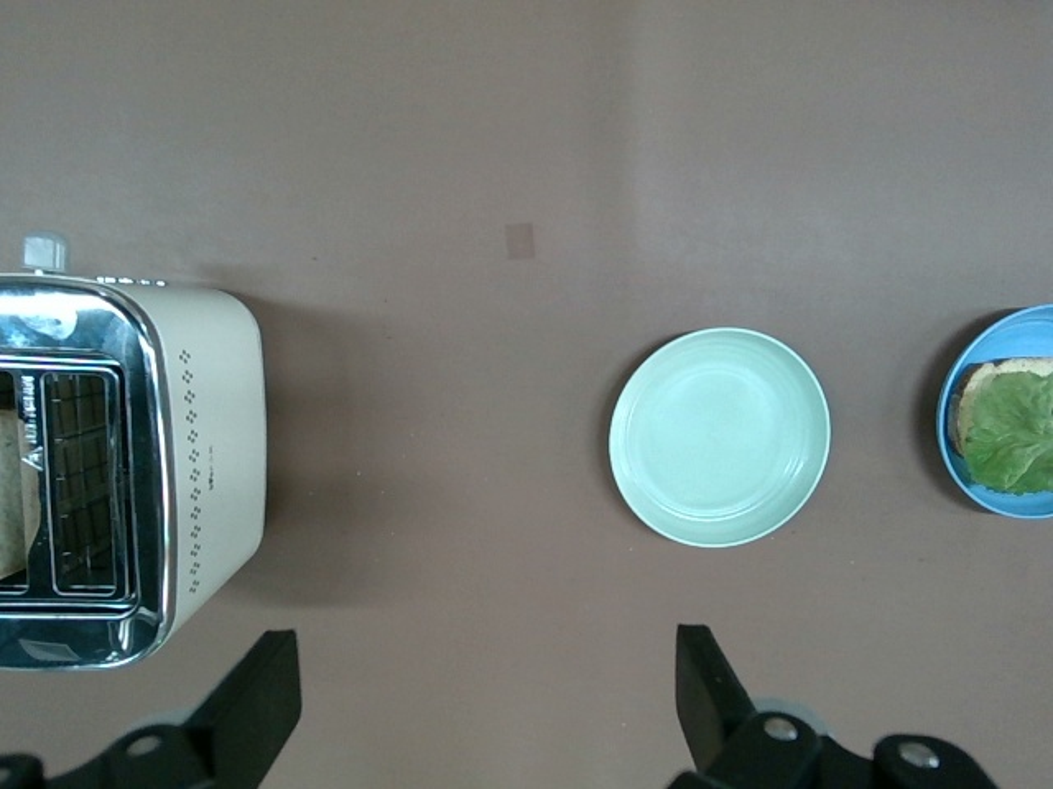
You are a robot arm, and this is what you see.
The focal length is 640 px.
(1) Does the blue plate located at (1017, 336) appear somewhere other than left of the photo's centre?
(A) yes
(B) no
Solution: (A)
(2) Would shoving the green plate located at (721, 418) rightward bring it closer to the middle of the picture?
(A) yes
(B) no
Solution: (B)
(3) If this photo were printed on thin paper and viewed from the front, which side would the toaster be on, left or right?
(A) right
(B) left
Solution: (B)
